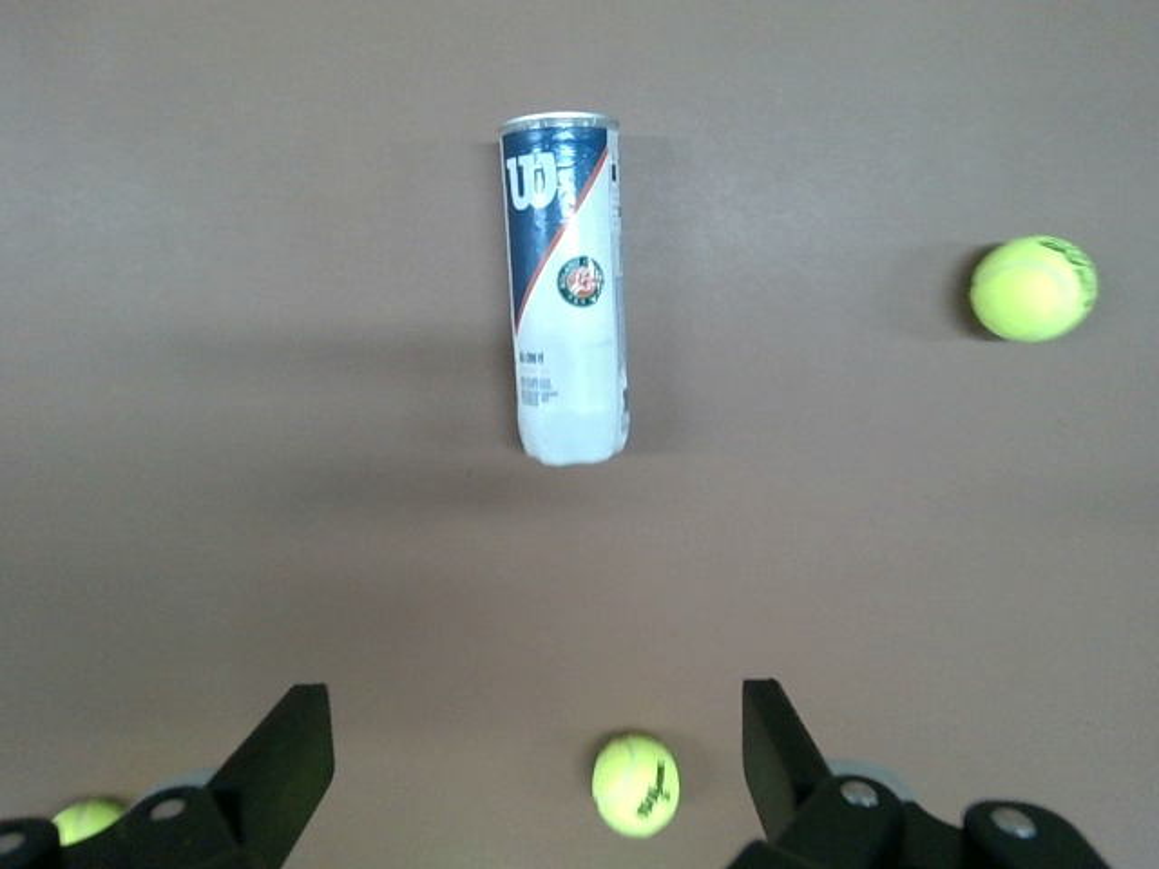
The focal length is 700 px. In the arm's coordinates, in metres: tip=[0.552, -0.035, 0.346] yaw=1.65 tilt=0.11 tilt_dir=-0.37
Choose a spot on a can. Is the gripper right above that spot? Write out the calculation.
Can: at (562, 154)
Going straight down, the gripper lands at: (584, 433)
Offset right in the image: about -0.011 m
Offset up in the image: about 0.165 m
Image right, in the arm's axes = (cos(yaw), sin(yaw)) = (cos(1.65), sin(1.65)) = (-0.079, 0.997)
Image up, in the arm's axes = (-sin(yaw), cos(yaw)) = (-0.997, -0.079)
Move = offset right * image right + offset up * image up = -0.011 * (-0.079, 0.997) + 0.165 * (-0.997, -0.079) = (-0.164, -0.024) m
Goal = tip + move = (0.552, -0.035) + (-0.164, -0.024) = (0.388, -0.059) m
Length of the move = sqrt((-0.164)^2 + (-0.024)^2) = 0.166 m
Lined up (within 0.02 m)? 0.166 >= 0.02, so no
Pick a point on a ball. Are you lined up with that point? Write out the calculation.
Ball: at (1036, 285)
Going straight down, the gripper lands at: (584, 433)
Offset right in the image: about 0.278 m
Offset up in the image: about 0.090 m
Image right, in the arm's axes = (cos(yaw), sin(yaw)) = (cos(1.65), sin(1.65)) = (-0.079, 0.997)
Image up, in the arm's axes = (-sin(yaw), cos(yaw)) = (-0.997, -0.079)
Move = offset right * image right + offset up * image up = 0.278 * (-0.079, 0.997) + 0.090 * (-0.997, -0.079) = (-0.112, 0.270) m
Goal = tip + move = (0.552, -0.035) + (-0.112, 0.270) = (0.440, 0.235) m
Length of the move = sqrt((-0.112)^2 + 0.270^2) = 0.292 m
Lined up (within 0.02 m)? 0.292 >= 0.02, so no
